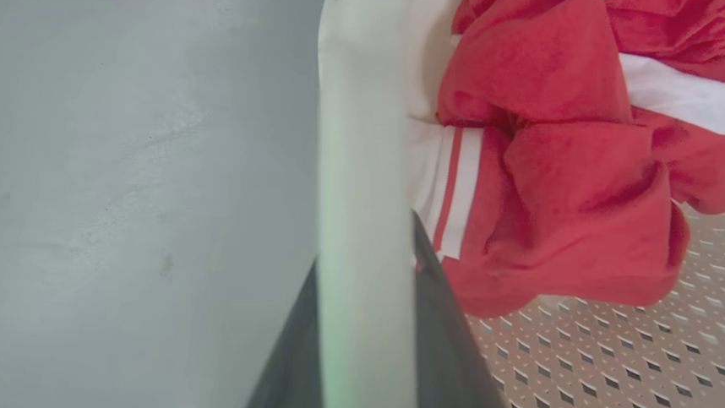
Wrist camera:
I want to know how far pixel (619,241) is from the camera. [m] Roughly is fine. 0.16 meters
What depth would a depth sensor at the camera report for pixel (480,184), in m? Roughly is fine. 0.17 meters
How far is pixel (514,98) from where the picture was taken, in m? Roughly is fine. 0.16 meters
Measure pixel (505,193) to pixel (480,184), straight line. [m] Roughly is fine. 0.01 meters
How far is pixel (620,160) to pixel (619,241), in m? Roughly is fine. 0.03 meters
Please determine how far apart pixel (591,225) and pixel (514,98) are. [m] Roughly is fine. 0.06 meters
Work out how far pixel (620,160) is from the camera's viewpoint. [m] Roughly is fine. 0.15 meters
